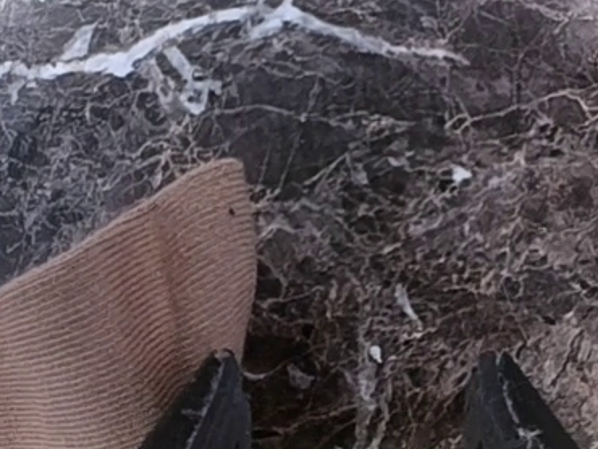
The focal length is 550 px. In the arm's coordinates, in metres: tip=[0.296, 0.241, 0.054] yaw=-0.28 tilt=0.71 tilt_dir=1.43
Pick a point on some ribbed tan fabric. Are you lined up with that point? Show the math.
Ribbed tan fabric: at (4, 404)
Spot straight below the gripper: (383, 338)
Error right in the image ≈ -0.070 m
Error up in the image ≈ -0.012 m
Image right, in the arm's axes = (cos(yaw), sin(yaw)) = (cos(-0.28), sin(-0.28)) = (0.961, -0.276)
Image up, in the arm's axes = (-sin(yaw), cos(yaw)) = (0.276, 0.961)
Move = error right × image right + error up × image up = -0.070 × (0.961, -0.276) + (-0.012) × (0.276, 0.961) = (-0.071, 0.008) m
Target = tip + move = (0.296, 0.241) + (-0.071, 0.008) = (0.225, 0.249) m
Distance to move = √((-0.071)² + 0.008²) = 0.071 m
Lined up (within 0.02 m)? 0.071 ≥ 0.02, so no
